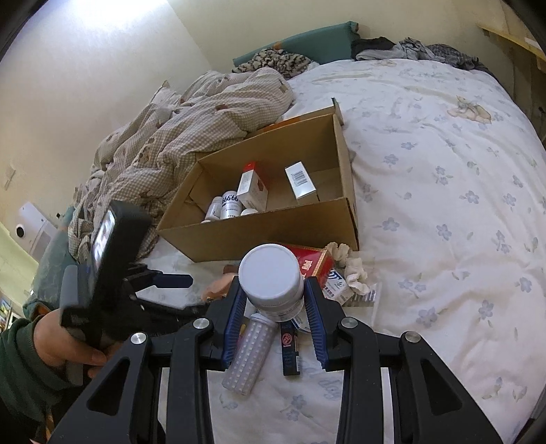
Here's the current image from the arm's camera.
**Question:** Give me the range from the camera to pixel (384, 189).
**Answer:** Roughly 0.279 m

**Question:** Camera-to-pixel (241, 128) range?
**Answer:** Roughly 0.497 m

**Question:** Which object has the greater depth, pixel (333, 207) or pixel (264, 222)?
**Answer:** Pixel (264, 222)

